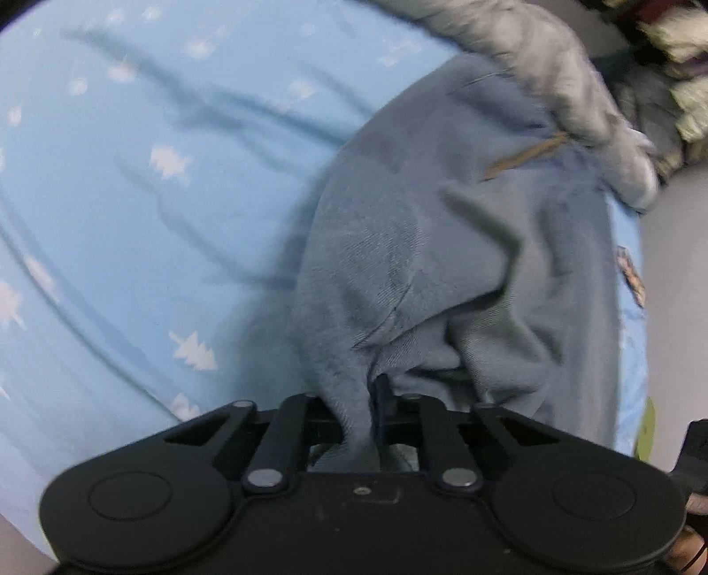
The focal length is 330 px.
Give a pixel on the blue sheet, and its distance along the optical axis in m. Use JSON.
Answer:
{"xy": [133, 199], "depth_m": 0.205}

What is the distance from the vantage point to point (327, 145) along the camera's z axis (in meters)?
0.297

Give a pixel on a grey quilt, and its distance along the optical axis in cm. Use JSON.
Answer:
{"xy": [553, 67], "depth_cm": 49.2}

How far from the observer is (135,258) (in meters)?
0.199

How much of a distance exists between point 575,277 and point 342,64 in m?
0.437

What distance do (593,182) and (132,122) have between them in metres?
0.747

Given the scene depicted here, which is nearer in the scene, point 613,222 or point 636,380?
point 636,380

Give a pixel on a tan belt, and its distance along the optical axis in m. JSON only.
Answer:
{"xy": [527, 155], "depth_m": 0.399}

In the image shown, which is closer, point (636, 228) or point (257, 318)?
point (257, 318)

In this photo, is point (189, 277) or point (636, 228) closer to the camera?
point (189, 277)

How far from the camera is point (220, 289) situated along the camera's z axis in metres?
0.224

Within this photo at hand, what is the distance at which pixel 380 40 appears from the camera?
1.306 ft

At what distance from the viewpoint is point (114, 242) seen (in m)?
0.193

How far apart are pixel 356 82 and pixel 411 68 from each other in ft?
0.425

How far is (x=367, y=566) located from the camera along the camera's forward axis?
38 millimetres

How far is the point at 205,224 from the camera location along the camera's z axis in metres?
0.229

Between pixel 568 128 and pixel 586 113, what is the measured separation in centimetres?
6.6

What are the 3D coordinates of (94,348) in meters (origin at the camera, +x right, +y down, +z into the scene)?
(-0.185, 0.034, 0.169)

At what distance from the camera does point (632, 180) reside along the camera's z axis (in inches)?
23.83

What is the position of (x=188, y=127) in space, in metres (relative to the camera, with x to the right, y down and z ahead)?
(-0.158, -0.156, 0.238)
